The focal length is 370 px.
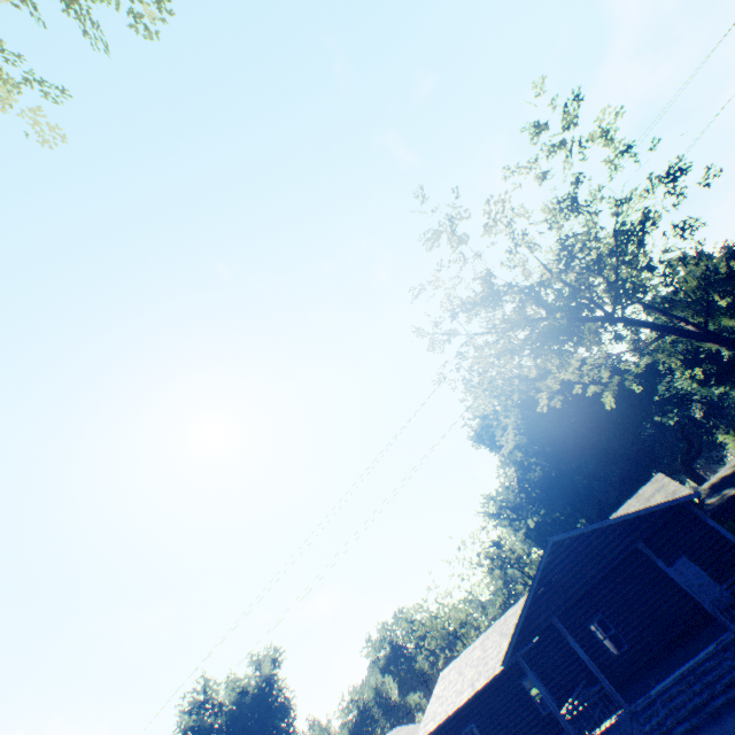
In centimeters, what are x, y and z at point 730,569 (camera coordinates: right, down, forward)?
(1663, 922, 1681)

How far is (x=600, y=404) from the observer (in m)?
42.2

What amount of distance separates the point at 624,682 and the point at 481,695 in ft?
25.6

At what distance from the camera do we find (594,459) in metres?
36.7

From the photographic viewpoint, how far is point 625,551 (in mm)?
15508

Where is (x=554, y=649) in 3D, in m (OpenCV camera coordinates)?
(10.14, 15.32, 19.97)

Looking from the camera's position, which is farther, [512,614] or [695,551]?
[512,614]

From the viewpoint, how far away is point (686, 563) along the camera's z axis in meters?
17.9

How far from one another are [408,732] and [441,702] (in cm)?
1579

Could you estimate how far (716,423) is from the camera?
76.3 m

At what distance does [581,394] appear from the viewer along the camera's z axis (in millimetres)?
41500

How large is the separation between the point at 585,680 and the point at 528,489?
20159mm

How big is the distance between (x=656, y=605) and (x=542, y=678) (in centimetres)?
721

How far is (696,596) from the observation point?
45.4 ft

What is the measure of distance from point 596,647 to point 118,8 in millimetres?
28573

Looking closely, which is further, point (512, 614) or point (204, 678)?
point (204, 678)

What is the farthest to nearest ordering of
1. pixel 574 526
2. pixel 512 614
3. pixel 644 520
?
pixel 574 526 → pixel 512 614 → pixel 644 520

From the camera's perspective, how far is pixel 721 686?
39.8 ft

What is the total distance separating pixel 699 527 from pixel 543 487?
64.1 feet

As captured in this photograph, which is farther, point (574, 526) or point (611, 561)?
point (574, 526)

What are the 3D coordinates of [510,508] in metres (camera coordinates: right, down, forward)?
(14.80, 14.56, 38.03)

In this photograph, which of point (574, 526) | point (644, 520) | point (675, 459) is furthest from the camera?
point (675, 459)

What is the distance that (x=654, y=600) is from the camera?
59.4ft
